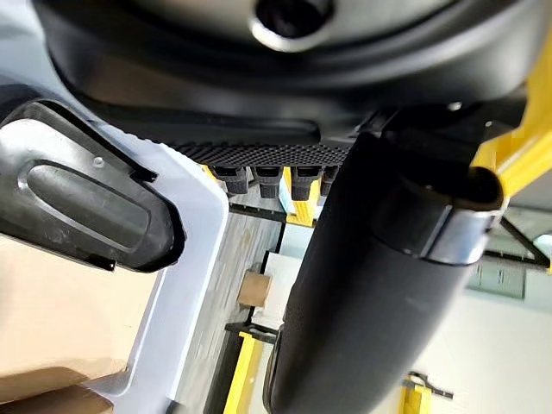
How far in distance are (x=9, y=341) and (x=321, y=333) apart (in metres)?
0.36

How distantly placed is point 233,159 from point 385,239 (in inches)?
2.28

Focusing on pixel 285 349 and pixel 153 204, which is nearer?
pixel 285 349

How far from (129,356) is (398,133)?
1.827 feet

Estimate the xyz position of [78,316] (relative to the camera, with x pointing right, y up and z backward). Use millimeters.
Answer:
(-266, -125, -327)

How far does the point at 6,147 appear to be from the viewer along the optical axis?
22.7cm

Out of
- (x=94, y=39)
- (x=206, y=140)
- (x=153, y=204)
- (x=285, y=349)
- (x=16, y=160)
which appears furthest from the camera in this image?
(x=153, y=204)

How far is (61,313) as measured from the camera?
30.4cm

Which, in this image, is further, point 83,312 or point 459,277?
point 83,312

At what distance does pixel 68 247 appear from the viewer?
0.29 m

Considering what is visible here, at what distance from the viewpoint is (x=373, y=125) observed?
0.188 ft

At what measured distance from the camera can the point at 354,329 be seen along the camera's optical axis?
0.07 meters

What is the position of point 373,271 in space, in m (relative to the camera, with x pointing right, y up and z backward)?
(0.021, -0.013, -0.065)

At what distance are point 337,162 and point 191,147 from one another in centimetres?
4.7

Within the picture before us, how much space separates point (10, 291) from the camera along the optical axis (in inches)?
9.73

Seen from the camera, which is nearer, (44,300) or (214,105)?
(214,105)

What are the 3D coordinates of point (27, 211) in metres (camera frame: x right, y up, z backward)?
(-0.250, 0.006, -0.246)

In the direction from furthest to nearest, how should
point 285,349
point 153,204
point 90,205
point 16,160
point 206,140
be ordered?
1. point 153,204
2. point 90,205
3. point 16,160
4. point 285,349
5. point 206,140

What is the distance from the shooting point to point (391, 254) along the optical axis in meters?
0.06

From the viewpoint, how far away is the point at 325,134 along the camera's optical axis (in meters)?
0.06

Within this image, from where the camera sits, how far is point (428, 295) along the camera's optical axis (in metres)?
0.06

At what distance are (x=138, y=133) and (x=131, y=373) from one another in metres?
0.55

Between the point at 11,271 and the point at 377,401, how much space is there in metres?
0.34
